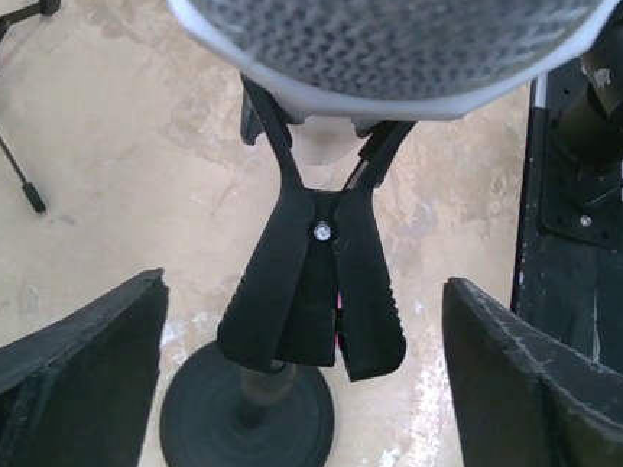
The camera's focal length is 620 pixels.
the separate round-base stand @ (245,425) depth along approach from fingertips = 6.3cm.
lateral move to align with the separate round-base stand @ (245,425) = 4.9cm to the left.
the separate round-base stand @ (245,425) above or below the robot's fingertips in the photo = Below.
